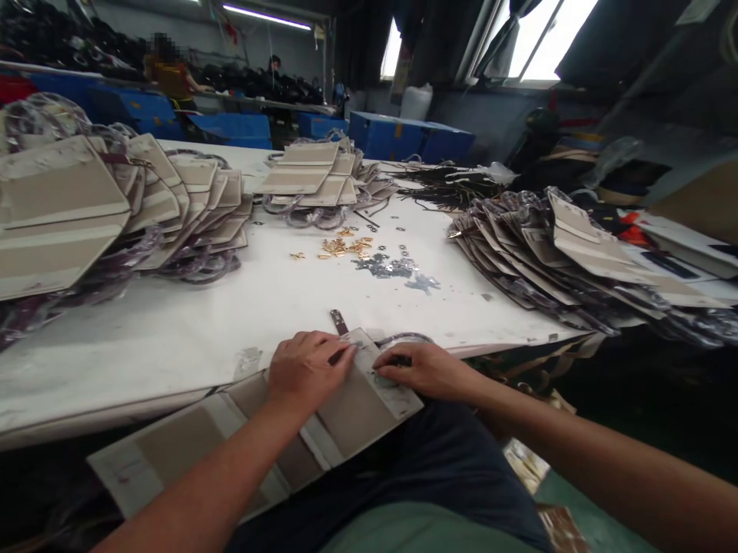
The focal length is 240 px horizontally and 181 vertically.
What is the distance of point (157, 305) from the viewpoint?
0.42 metres

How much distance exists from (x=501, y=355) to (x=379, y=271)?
1.15m

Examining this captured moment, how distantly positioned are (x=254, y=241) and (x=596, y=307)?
32.93 inches

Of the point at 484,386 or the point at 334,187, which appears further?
the point at 334,187

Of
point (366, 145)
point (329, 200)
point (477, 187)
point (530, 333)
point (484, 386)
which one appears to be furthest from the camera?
point (366, 145)

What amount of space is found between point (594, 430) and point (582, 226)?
2.408ft

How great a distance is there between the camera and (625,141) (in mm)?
1177

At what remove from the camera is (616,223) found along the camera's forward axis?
3.182 feet

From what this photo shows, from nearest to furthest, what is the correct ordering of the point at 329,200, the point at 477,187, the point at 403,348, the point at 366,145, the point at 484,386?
the point at 484,386 → the point at 403,348 → the point at 329,200 → the point at 477,187 → the point at 366,145

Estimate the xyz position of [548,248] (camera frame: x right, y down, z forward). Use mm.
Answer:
(477, -98, 636)

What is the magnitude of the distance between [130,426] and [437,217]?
100.5 cm

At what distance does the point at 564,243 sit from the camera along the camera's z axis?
23.40 inches

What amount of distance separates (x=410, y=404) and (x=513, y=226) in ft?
2.26

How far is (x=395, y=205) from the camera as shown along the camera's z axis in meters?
0.97

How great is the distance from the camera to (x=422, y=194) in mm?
1127

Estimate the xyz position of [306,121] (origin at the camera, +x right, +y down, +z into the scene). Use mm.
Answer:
(-930, -3075, 3647)

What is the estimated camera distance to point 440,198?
1.10m

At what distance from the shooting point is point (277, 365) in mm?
324

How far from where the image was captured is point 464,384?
26.5 cm

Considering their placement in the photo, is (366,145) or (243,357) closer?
(243,357)

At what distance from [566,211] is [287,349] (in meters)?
0.85

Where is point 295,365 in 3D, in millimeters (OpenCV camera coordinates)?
(-92, 149, 304)

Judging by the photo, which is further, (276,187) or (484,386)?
(276,187)
